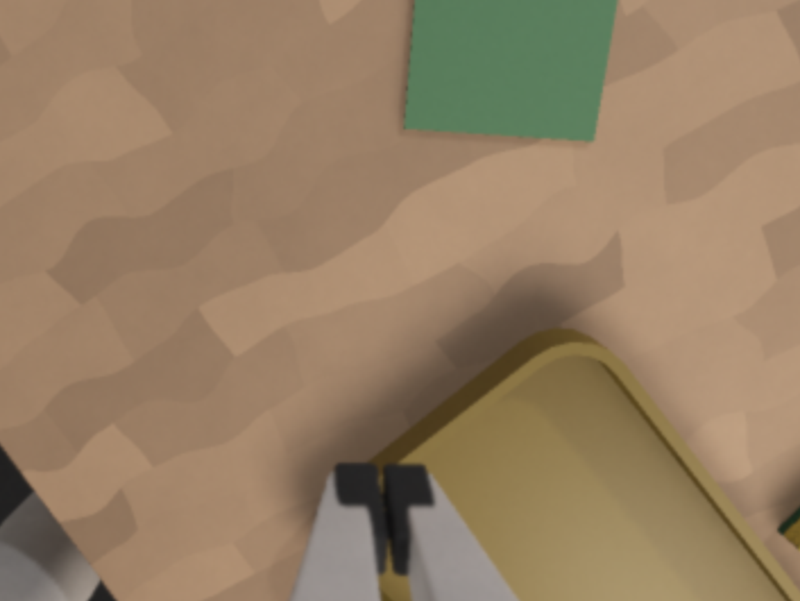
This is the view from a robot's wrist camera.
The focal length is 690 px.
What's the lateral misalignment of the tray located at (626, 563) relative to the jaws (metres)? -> right: 0.176 meters
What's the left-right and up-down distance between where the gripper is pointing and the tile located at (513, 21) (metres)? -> right: 0.081 meters / up: 0.114 meters
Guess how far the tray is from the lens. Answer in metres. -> 0.439 meters
